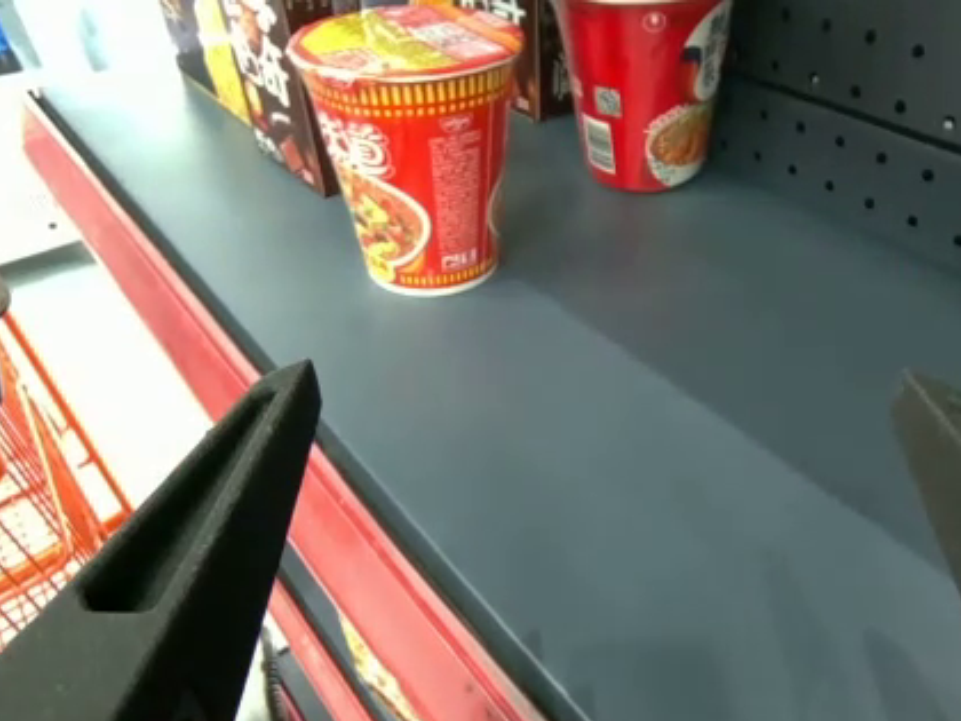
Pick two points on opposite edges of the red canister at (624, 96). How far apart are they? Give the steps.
Real size ~ 7.5 cm
Edges: (575, 96), (715, 96)
Size in the image = 715 - 575 = 140 px
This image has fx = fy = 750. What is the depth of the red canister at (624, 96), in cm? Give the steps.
Depth = focal length * real size / size in the image = 750 * 7.5 / 140 = 40.2 cm
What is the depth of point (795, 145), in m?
0.413
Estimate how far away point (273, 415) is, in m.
0.103
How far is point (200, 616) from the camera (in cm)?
8.1
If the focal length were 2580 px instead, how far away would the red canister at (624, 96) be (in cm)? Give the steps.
Depth = focal length * real size / size in the image = 2580 * 7.5 / 140 = 138.2 cm
